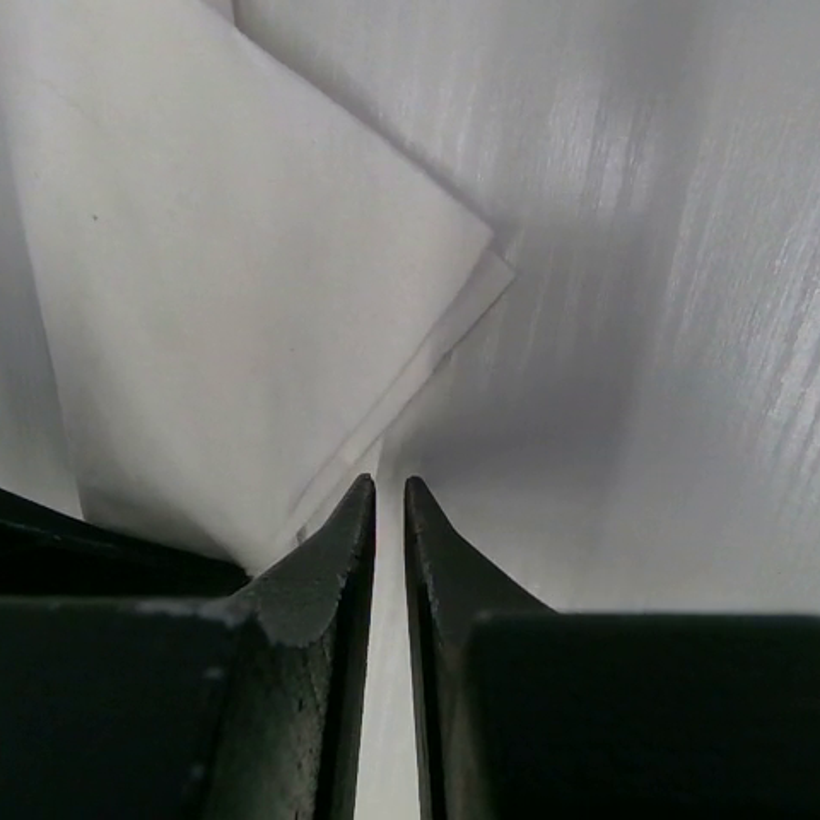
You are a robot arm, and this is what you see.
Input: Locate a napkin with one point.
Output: [228, 291]
